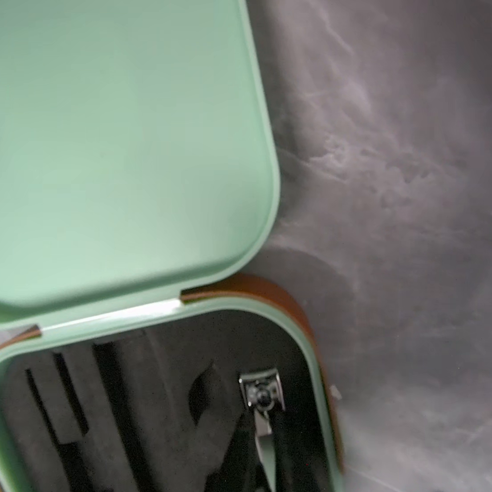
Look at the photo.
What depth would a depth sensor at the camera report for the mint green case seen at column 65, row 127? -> 82 mm
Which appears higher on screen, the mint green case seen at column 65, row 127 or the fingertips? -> The mint green case seen at column 65, row 127
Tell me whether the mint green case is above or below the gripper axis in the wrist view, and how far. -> Up by 82 mm
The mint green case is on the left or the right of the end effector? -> Left
